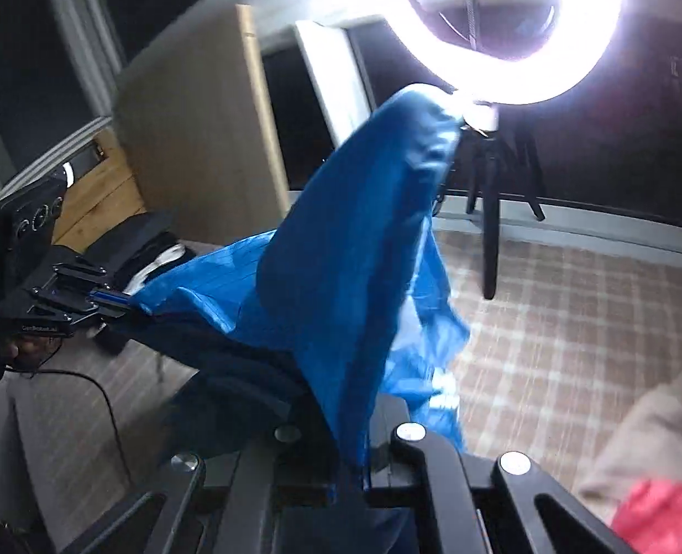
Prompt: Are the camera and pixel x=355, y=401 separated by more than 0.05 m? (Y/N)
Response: Y

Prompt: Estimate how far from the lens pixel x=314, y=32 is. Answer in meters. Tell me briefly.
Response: From where the picture was taken, pixel x=314, y=32 is about 0.366 m away.

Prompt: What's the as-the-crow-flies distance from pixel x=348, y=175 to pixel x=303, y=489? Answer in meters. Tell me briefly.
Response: The segment joining pixel x=348, y=175 and pixel x=303, y=489 has a length of 0.070 m.

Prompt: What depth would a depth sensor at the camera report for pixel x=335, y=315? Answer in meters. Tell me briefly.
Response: In this image, the depth of pixel x=335, y=315 is roughly 0.075 m.

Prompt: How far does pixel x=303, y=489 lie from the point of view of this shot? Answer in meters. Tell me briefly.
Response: Seen from the camera, pixel x=303, y=489 lies at a depth of 0.066 m.

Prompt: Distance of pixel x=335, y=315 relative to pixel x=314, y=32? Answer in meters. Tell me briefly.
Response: The distance of pixel x=314, y=32 from pixel x=335, y=315 is about 0.443 m.

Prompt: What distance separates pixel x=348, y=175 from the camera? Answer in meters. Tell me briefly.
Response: From where the picture was taken, pixel x=348, y=175 is about 0.071 m away.

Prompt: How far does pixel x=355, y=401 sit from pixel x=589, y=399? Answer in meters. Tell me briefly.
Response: Pixel x=589, y=399 and pixel x=355, y=401 sit about 0.285 m from each other.

